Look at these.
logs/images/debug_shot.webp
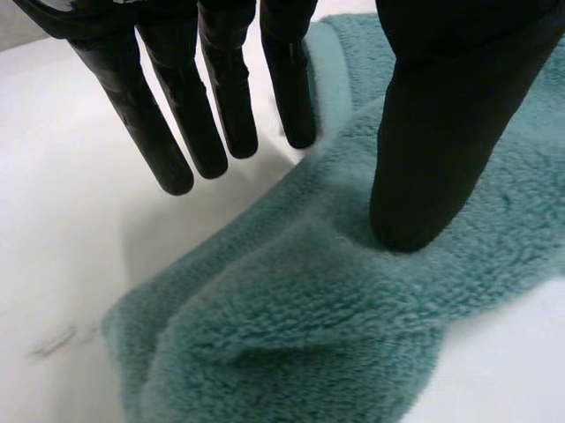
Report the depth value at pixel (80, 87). Around 40.3cm.
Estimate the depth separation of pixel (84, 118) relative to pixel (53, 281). Around 11.1cm.
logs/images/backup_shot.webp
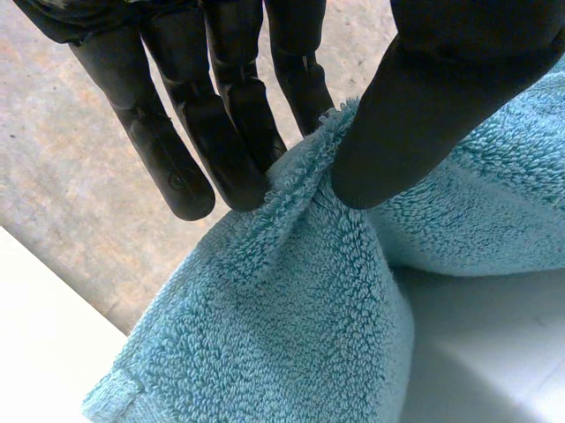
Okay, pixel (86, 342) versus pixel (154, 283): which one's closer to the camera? Pixel (86, 342).
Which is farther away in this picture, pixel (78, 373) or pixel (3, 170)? Pixel (3, 170).
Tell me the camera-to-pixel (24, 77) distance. Around 58.2cm.
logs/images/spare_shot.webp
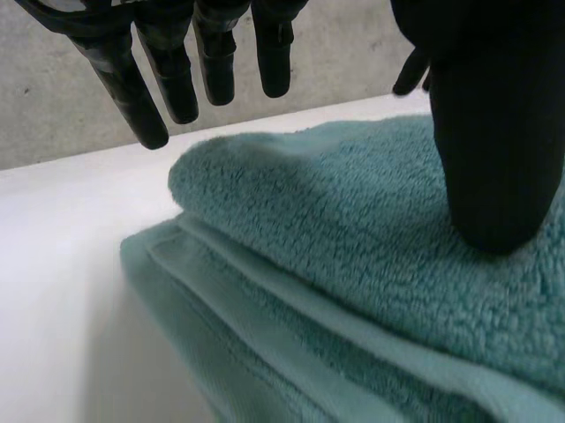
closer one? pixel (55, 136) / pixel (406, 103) Pixel (55, 136).
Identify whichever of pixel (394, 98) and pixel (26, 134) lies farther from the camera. Pixel (394, 98).
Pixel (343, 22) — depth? Around 66.1cm.
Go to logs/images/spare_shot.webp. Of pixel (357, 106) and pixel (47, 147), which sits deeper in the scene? Pixel (357, 106).
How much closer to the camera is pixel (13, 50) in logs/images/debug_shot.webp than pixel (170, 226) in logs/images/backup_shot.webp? 17.4cm.
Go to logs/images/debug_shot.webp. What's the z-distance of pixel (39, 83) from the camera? Around 41.6cm.
